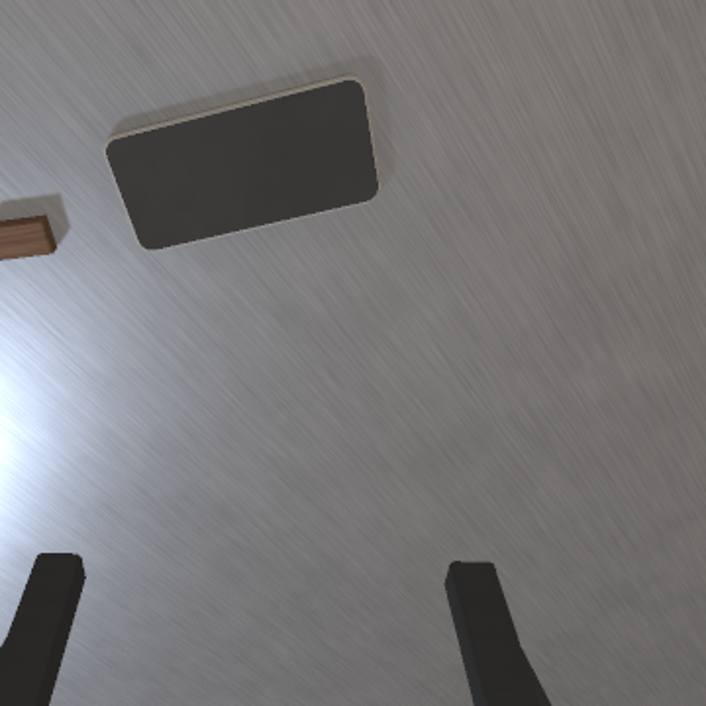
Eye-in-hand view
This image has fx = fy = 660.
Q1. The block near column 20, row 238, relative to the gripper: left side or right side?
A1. Left

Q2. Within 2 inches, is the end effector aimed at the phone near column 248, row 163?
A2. Yes

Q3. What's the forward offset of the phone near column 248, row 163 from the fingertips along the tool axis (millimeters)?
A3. 297 millimeters

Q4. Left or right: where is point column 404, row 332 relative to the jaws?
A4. Right

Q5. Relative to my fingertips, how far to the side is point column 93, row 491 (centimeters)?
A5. 14.6 centimeters left

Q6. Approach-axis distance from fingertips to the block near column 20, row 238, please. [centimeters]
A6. 29.0 centimeters

